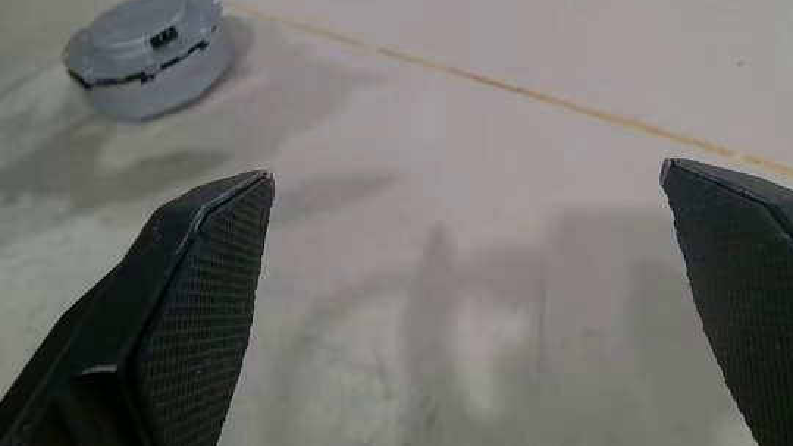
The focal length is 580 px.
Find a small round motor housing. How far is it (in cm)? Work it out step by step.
Position in the image: (150, 53)
Endpoints: (77, 81), (222, 29)
Apparent span = sqrt((222 - 77)**2 + (81 - 29)**2) = 154 px
Physical span ~ 8.0 cm
Distance from the camera = focal length * physical span / apparent span = 580 * 8.0 / 154 = 30.1 cm
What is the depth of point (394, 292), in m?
0.218
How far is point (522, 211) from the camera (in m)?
0.232
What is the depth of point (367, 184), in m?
0.259
